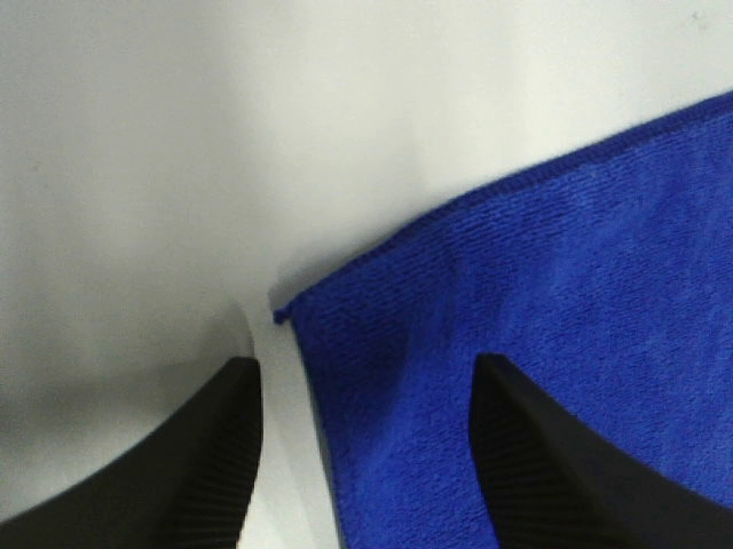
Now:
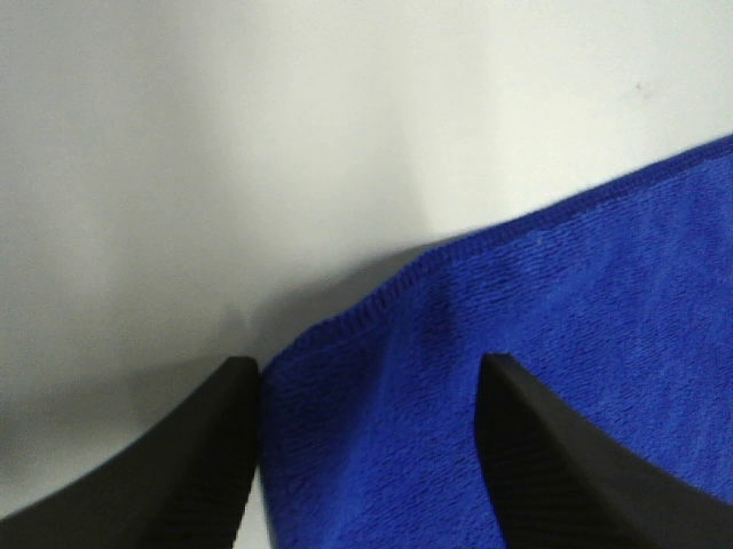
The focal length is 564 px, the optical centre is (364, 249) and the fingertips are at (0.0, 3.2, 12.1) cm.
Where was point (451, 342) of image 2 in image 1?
[505, 275]
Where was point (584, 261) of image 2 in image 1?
[637, 197]
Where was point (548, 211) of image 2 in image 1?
[599, 145]
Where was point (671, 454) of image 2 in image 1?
[716, 398]
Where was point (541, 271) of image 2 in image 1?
[595, 205]
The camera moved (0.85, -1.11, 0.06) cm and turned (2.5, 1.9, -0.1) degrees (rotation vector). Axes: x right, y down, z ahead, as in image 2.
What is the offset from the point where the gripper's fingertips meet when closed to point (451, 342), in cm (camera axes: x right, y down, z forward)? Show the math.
In image 1: (505, 275)
Lens distortion: small
Without the rotation = (505, 275) rotated by (-2.5, -1.9, 0.1) degrees = (486, 300)
Shift in y = 300 − 342 = -42 px
Pixels from centre = 300 − 249 = 51 px
Depth = (focal length × move down − pixels from centre × move ahead) / shift = (564 × (-1.11) − 51 × 0.06) / (-42) = (-626.04 − 3.06) / (-42) = -629.1 / (-42) = 15.0 cm
Right of the camera = (x − centre x) × depth / focal length = (451 − 364) × 15.0 / 564 = 2.3 cm
Down from the camera = (y − centre y) × depth / focal length = (342 − 249) × 15.0 / 564 = 2.5 cm
From the fingertips = (right, down, depth) − fingertips = (2.3, 2.5, 15.0) − (0.0, 3.2, 12.1) = (2.3, -0.7, 2.9) cm
Between the fingers? no
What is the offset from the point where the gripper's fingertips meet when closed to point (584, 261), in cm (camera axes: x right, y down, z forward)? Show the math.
In image 1: (637, 197)
Lens distortion: small
Without the rotation = (637, 197) rotated by (-2.5, -1.9, 0.1) degrees = (614, 223)
Shift in y = 223 − 261 = -38 px
Pixels from centre = 223 − 249 = -26 px
Depth = (focal length × move down − pixels from centre × move ahead) / shift = (564 × (-1.11) − (-26) × 0.06) / (-38) = (-626.04 − (-1.56)) / (-38) = -624.48 / (-38) = 16.4 cm
Right of the camera = (x − centre x) × depth / focal length = (584 − 364) × 16.4 / 564 = 6.4 cm
Down from the camera = (y − centre y) × depth / focal length = (261 − 249) × 16.4 / 564 = 0.3 cm
From the fingertips = (right, down, depth) − fingertips = (6.4, 0.3, 16.4) − (0.0, 3.2, 12.1) = (6.4, -2.9, 4.3) cm
Between the fingers? no
